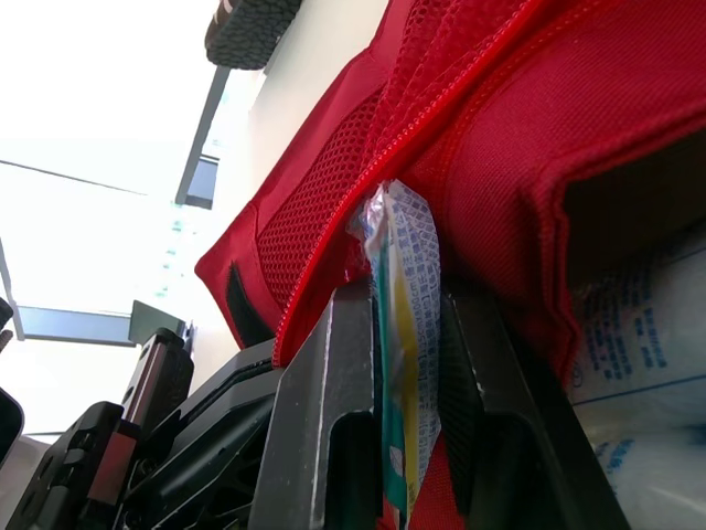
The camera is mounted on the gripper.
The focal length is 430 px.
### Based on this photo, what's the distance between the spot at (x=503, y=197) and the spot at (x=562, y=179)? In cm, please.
0.9cm

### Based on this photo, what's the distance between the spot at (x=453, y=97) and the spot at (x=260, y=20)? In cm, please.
42.9cm

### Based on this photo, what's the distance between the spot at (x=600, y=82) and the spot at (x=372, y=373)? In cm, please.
5.6cm

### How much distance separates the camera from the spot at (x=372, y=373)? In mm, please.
Close to 60mm.

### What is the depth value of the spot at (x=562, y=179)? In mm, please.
That's 61mm.

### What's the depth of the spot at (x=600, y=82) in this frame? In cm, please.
That's 6.5cm.

